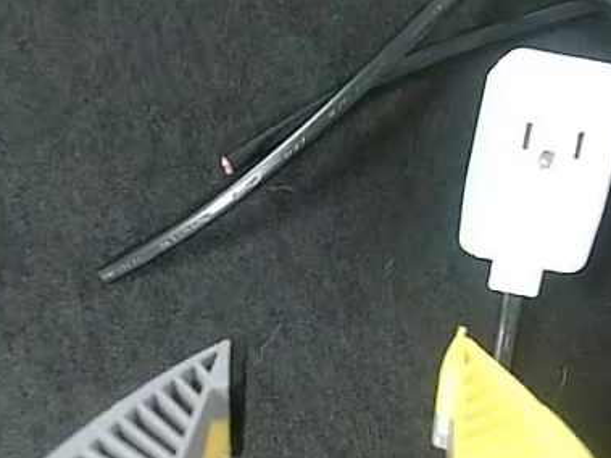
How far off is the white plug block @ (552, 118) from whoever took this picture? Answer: 170 mm
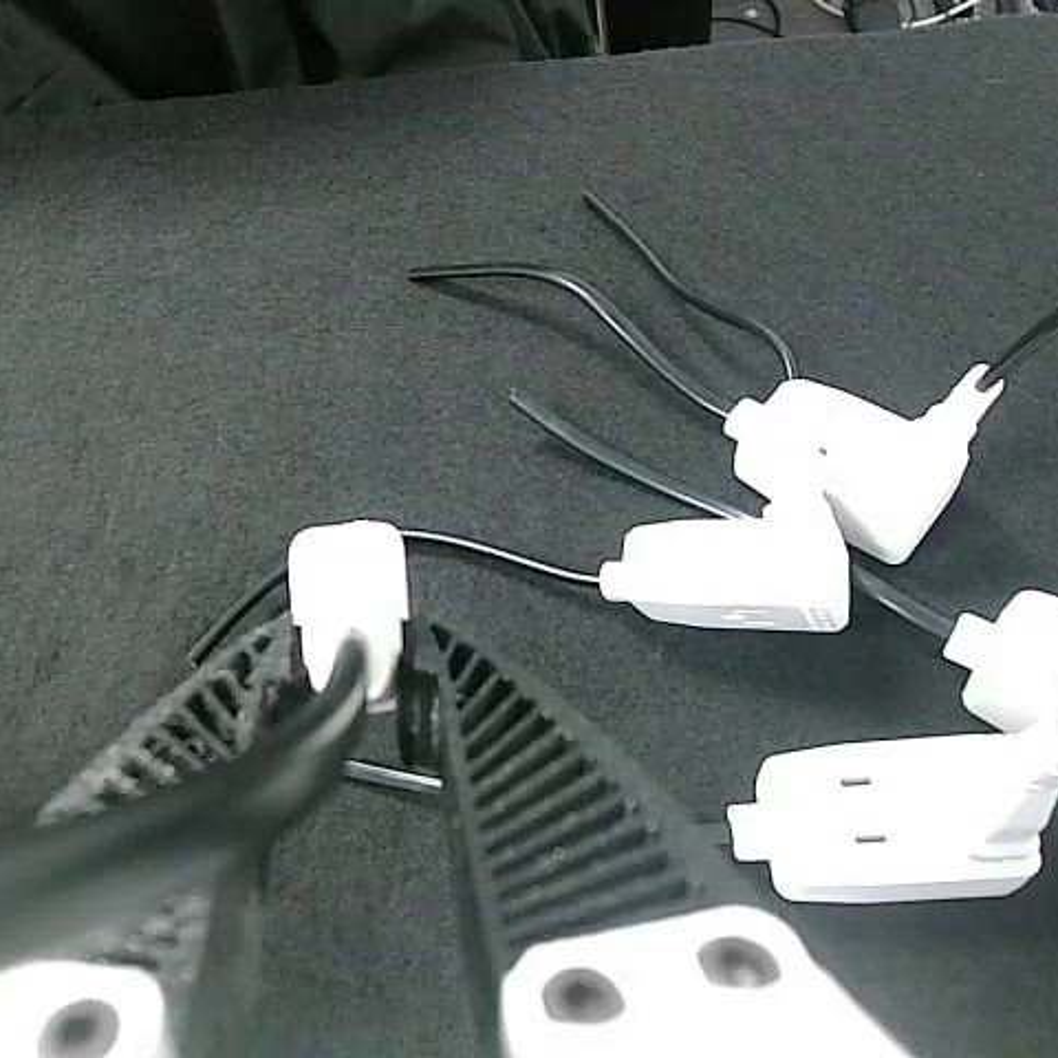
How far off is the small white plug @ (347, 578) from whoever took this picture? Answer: 134 mm
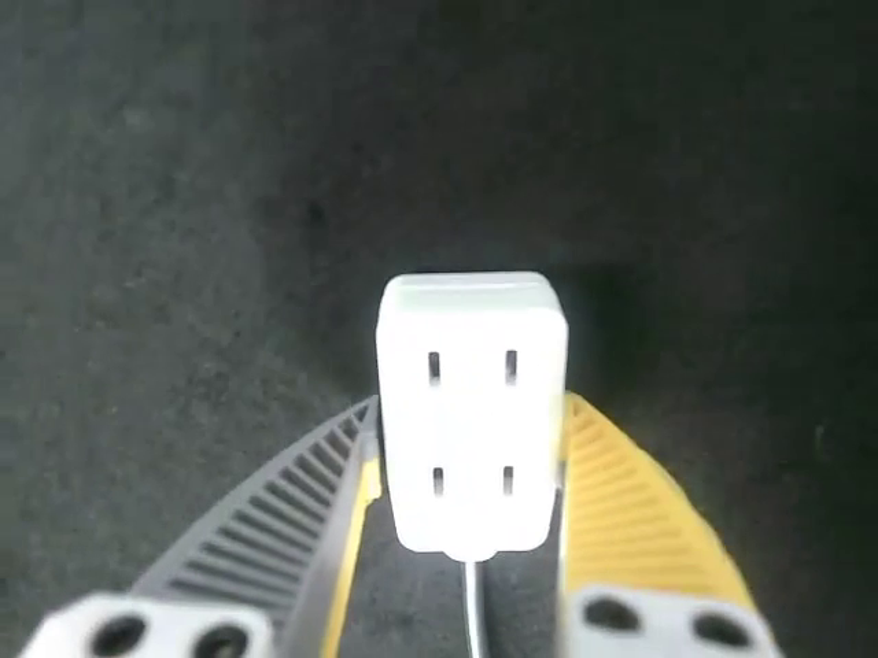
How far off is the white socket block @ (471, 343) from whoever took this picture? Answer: 97 mm
